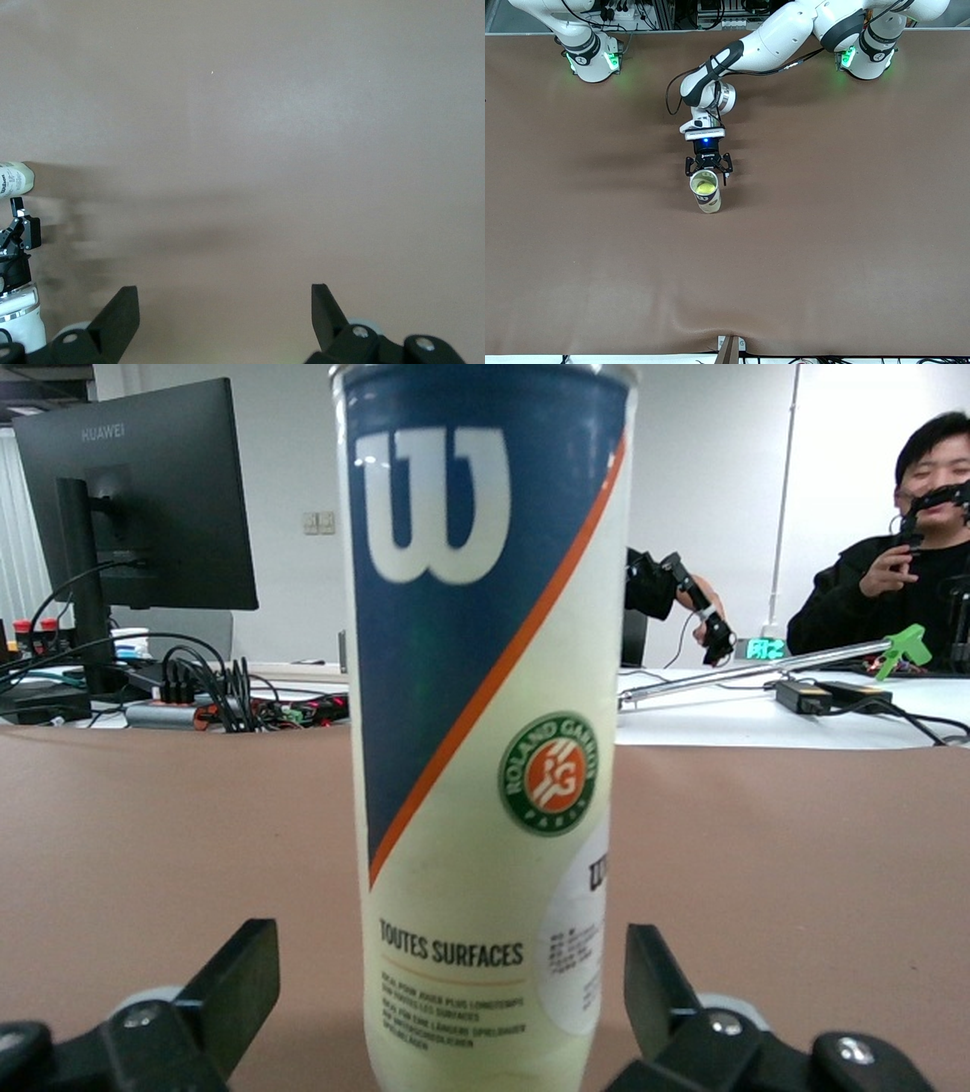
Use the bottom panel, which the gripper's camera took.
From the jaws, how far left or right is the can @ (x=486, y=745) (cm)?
right by 1.0 centimetres
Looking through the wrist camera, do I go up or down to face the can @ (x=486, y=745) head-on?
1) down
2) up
2)
